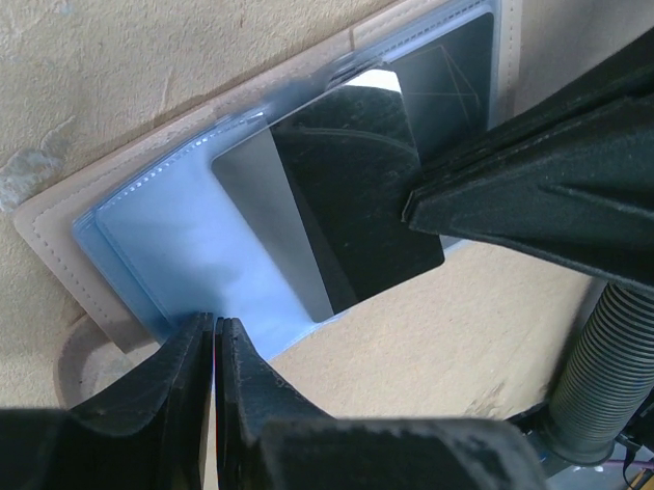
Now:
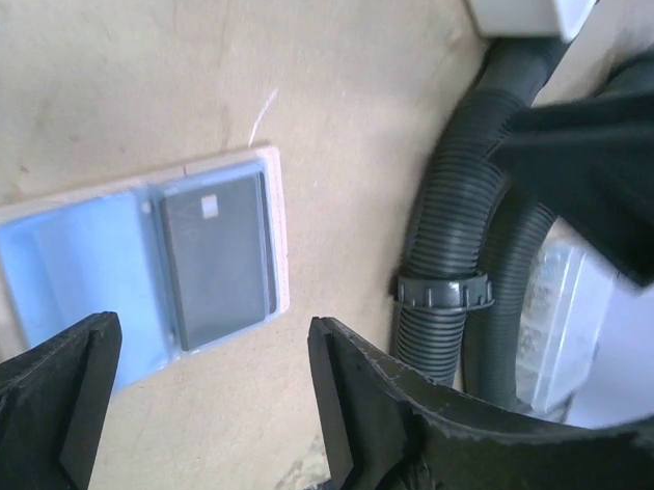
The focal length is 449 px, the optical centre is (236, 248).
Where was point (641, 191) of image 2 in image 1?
out of view
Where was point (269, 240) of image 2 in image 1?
hidden
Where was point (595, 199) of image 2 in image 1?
out of view
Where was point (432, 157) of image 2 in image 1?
out of view
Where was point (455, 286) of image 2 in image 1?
out of view
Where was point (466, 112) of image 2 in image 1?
out of view
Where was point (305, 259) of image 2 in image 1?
hidden
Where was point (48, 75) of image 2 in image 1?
[157, 72]
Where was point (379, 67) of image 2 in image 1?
out of view
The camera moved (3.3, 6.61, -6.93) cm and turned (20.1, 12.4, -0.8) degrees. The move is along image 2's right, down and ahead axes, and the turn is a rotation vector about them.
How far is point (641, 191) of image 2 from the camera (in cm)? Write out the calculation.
Same point in image 1: out of view, so can't triangulate
Estimated depth ≈ 17.5 cm
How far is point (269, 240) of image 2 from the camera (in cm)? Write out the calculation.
Same point in image 1: hidden, so can't triangulate
Estimated depth ≈ 25.6 cm
